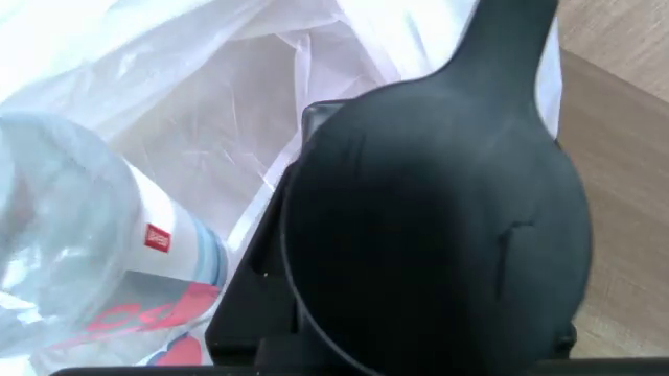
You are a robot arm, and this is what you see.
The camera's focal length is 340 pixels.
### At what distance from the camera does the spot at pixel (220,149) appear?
About 24.1 centimeters from the camera.

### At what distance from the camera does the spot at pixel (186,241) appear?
About 12.1 centimeters from the camera.

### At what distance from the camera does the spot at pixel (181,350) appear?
About 19.9 centimeters from the camera.

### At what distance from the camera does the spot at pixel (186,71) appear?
About 22.9 centimeters from the camera.

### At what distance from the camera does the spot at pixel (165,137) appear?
About 23.9 centimeters from the camera.

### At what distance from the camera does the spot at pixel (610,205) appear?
About 27.7 centimeters from the camera.

